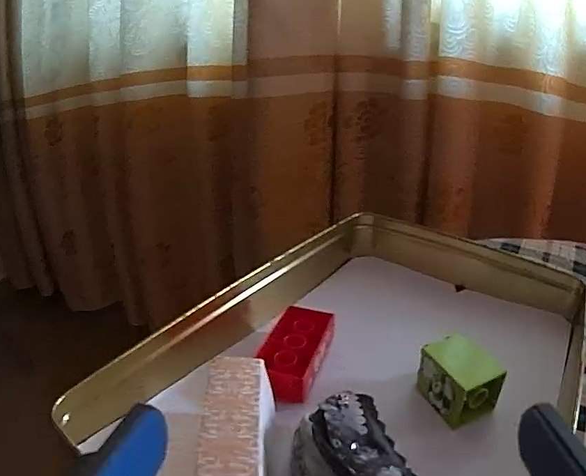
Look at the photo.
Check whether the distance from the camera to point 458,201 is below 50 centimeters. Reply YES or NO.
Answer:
NO
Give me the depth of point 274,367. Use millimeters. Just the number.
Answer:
220
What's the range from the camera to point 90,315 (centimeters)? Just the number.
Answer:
132.1
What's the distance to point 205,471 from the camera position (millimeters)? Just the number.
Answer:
137
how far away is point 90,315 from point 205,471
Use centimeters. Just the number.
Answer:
136.5
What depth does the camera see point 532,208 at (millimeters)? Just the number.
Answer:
630
